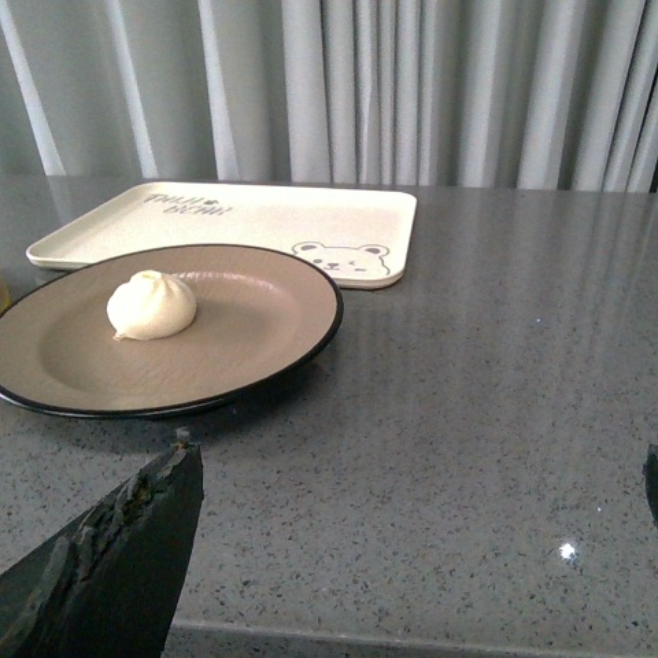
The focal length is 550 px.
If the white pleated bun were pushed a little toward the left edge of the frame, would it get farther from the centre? yes
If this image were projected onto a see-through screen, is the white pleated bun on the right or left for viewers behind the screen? right
